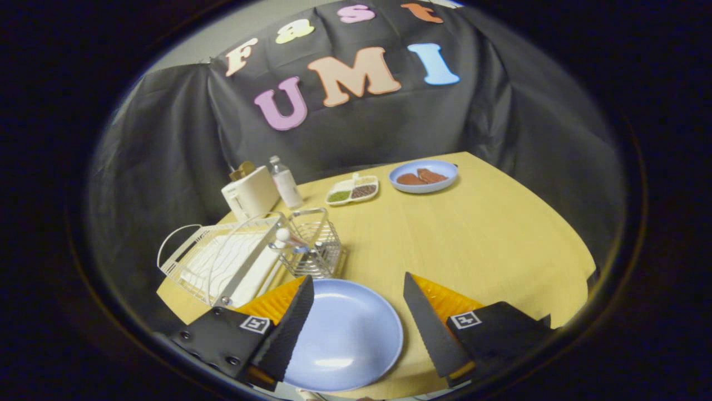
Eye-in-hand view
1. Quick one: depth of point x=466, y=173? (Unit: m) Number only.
0.494
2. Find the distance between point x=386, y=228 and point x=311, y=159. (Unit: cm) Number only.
67.1
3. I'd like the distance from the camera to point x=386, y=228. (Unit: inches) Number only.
15.1
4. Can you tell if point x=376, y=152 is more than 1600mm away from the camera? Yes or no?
No.
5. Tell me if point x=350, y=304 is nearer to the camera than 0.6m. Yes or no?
Yes.
